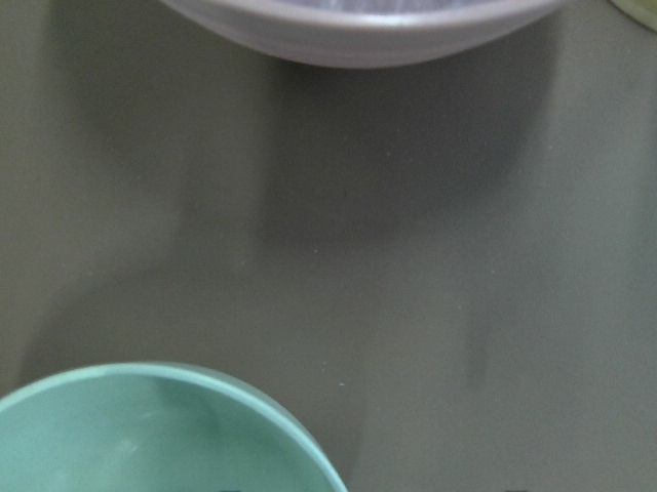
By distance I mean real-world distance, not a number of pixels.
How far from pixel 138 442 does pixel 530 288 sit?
0.540ft

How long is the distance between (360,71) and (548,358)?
0.14 m

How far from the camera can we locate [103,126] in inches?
7.34

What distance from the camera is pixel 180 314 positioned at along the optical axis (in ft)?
0.61

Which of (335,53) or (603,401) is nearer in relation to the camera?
(335,53)

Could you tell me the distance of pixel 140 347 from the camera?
18.5cm

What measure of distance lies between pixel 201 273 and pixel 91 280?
0.04 m

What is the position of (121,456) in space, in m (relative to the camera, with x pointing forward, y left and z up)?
(0.180, 0.079, -0.081)

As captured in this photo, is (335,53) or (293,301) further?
(293,301)

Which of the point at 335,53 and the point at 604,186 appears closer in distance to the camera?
the point at 335,53

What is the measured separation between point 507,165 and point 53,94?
0.18 m

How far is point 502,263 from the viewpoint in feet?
0.63

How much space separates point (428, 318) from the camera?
19.0cm

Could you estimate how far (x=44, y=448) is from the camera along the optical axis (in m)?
0.16

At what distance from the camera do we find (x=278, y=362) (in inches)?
7.37

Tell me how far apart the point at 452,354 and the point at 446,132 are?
0.09 meters

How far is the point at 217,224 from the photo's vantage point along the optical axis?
18.7cm

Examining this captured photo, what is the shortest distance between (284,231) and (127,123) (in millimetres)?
75

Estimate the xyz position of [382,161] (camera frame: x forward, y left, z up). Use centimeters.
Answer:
(19.0, -2.1, 3.3)

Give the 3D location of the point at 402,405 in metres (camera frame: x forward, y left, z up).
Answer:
(0.189, -0.029, -0.064)

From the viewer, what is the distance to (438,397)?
189 millimetres
